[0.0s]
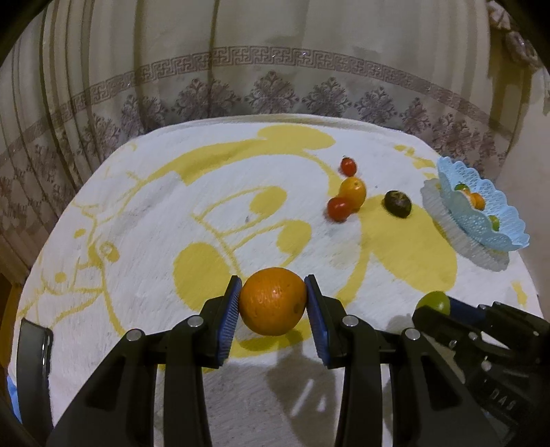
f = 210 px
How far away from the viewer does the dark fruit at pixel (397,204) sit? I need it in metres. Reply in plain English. It's roughly 0.236 meters from the lens.
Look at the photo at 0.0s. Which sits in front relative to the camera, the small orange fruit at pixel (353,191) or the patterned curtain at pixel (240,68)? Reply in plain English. It's the small orange fruit.
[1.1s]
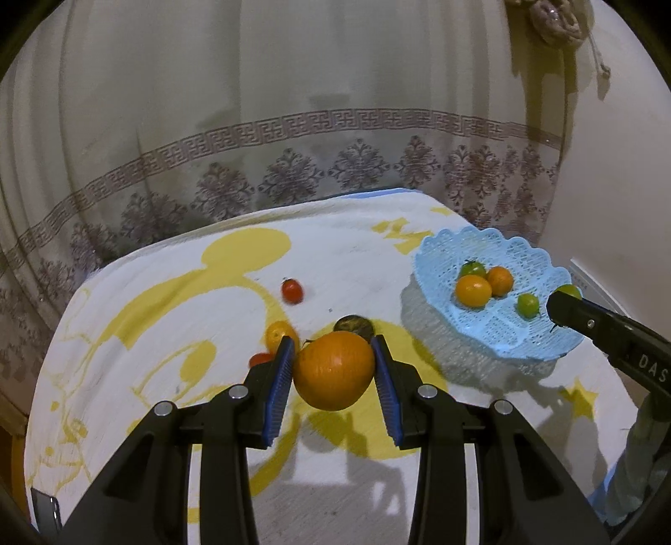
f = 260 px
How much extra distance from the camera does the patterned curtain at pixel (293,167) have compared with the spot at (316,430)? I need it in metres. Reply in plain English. by 0.312 meters
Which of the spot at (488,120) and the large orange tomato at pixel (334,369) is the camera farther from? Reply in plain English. The farther one is the spot at (488,120).
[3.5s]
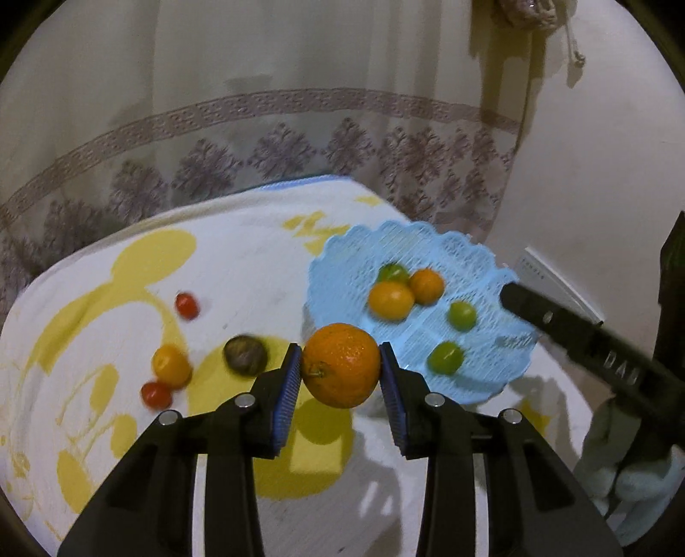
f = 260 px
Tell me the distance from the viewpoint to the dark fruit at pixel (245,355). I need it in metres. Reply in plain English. Approximately 0.207 meters.
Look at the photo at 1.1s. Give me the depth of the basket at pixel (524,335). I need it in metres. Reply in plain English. It's roughly 0.228 meters from the lens.
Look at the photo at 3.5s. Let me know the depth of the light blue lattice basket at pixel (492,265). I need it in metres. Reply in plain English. Roughly 0.259 meters.
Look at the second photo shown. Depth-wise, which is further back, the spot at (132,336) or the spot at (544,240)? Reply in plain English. I'd go with the spot at (544,240).
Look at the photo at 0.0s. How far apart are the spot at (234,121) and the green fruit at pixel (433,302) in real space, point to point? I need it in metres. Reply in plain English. Somewhere around 0.482 meters.
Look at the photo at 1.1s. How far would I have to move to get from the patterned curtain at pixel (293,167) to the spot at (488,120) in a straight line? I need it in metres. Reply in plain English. That's roughly 0.485 meters.
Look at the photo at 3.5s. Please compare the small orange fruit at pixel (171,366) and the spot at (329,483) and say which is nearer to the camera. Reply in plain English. It looks like the spot at (329,483) is nearer.
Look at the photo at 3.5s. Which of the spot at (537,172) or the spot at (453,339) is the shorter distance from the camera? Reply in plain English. The spot at (453,339).
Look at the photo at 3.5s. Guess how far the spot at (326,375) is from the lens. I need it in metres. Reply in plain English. I'd estimate 0.102 meters.
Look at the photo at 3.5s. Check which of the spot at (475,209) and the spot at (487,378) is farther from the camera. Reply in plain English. The spot at (475,209) is deeper.
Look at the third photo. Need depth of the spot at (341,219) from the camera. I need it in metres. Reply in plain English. Roughly 0.368 meters from the viewpoint.
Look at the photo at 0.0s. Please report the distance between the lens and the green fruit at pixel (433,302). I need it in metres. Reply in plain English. Its depth is about 0.108 meters.
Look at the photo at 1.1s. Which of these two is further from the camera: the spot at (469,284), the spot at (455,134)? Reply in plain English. Probably the spot at (455,134).
